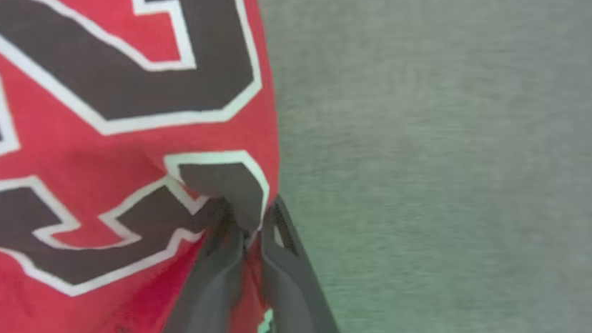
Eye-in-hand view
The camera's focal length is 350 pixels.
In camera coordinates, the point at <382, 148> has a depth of 14.6 cm.
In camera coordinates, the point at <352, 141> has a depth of 14.5 cm.
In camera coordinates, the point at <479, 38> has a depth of 16.0 cm.
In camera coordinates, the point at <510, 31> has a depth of 16.2 cm.
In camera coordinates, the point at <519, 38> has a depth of 16.2 cm.
